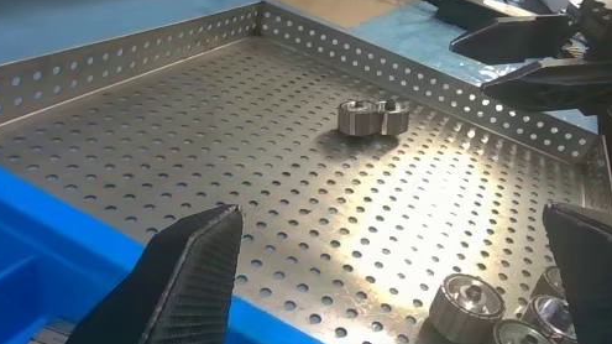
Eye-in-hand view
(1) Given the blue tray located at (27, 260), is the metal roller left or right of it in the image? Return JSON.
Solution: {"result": "right"}
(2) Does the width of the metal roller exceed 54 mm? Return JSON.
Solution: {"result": false}
